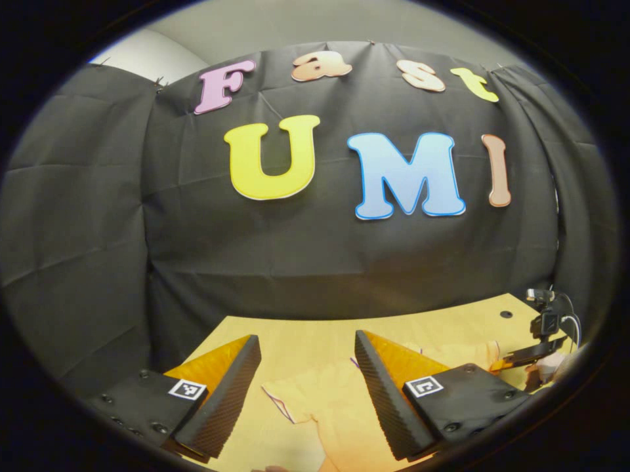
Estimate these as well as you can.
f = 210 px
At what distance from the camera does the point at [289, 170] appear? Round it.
Its depth is about 78 cm.
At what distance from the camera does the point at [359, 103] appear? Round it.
Its depth is about 73 cm.
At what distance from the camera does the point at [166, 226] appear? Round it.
Its depth is about 82 cm.
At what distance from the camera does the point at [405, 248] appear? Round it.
Its depth is about 68 cm.
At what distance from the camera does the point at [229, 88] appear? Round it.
Its depth is about 84 cm.
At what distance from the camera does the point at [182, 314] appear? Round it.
Its depth is about 82 cm.
